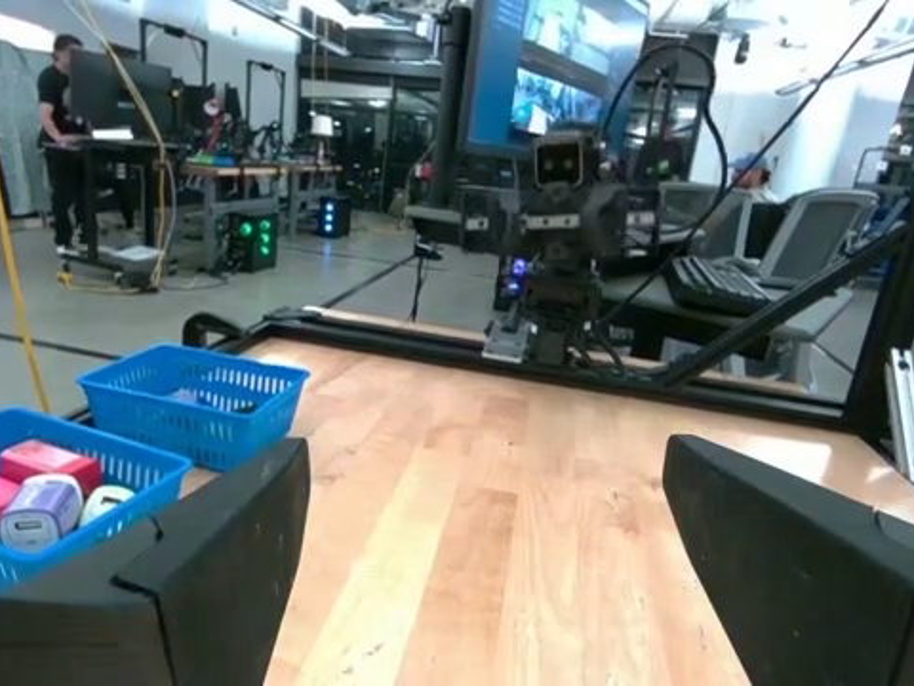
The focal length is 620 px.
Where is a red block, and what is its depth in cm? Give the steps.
Position in the image: (31, 458)
Opposite edges: (0, 457), (101, 476)
Size in pixels = sqrt((101 - 0)^2 + (476 - 457)^2) = 103 px
Physical size: about 5.9 cm
Depth = focal length * physical size / size in pixels = 620 * 5.9 / 103 = 35.5 cm
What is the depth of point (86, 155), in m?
3.507
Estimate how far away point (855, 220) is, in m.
1.647
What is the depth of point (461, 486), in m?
0.494
